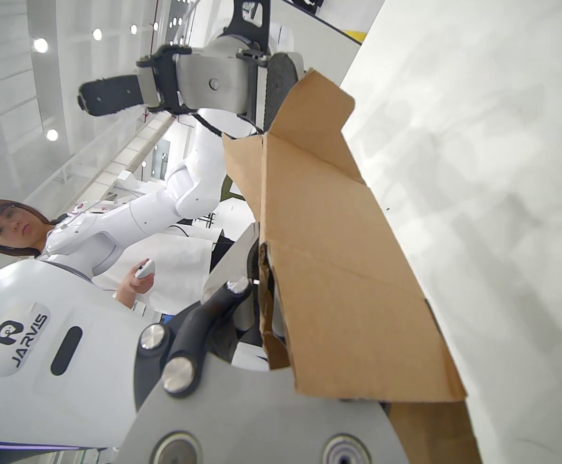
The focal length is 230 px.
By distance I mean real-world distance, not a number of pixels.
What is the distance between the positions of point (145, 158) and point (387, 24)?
235.00 inches

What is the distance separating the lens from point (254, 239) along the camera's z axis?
0.351 ft

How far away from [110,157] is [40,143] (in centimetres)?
156.1

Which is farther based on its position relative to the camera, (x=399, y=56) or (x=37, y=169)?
(x=37, y=169)

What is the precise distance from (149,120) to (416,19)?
6.80m

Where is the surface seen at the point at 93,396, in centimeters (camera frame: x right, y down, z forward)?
(-28.0, 24.8, 31.1)

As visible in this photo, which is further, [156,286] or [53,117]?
[53,117]

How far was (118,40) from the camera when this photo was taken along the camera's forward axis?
155.27 inches

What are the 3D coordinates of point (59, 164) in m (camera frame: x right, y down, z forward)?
(-4.287, -1.279, 3.813)

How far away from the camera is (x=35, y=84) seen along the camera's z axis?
9.335 ft

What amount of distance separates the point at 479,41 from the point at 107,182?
18.963ft

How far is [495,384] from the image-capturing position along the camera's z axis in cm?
17.4

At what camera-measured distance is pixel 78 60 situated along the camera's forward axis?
3.33 meters

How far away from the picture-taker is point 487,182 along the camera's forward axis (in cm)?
20.7

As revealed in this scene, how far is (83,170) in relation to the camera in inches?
170.40

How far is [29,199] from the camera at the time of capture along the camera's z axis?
3370 mm

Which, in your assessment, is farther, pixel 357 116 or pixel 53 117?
pixel 53 117

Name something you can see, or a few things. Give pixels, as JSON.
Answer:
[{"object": "carton", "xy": [340, 274]}]
